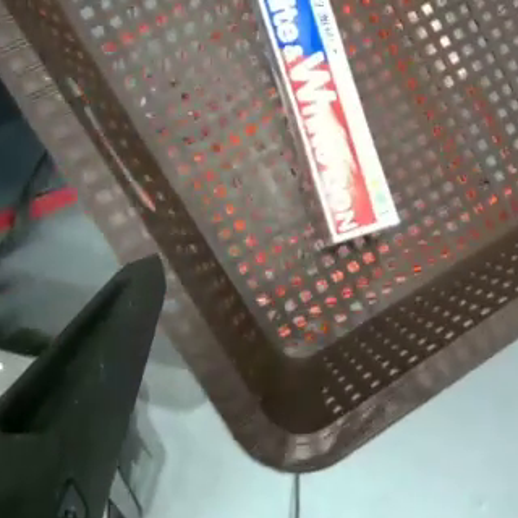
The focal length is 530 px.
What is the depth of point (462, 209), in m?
0.325
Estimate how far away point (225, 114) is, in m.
0.303
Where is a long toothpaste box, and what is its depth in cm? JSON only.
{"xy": [309, 57], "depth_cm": 27.9}
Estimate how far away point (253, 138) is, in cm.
30.6
